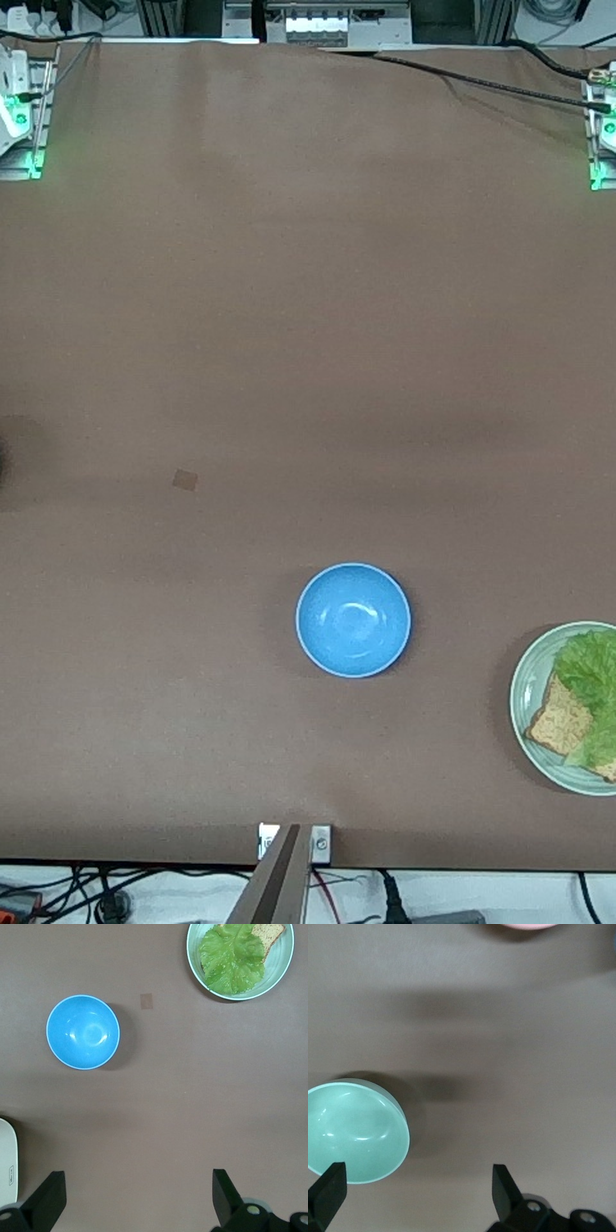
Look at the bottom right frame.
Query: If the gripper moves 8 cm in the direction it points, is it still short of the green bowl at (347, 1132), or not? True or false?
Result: true
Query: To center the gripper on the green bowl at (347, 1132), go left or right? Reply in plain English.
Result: In this image, the green bowl at (347, 1132) sits on the gripper's left.
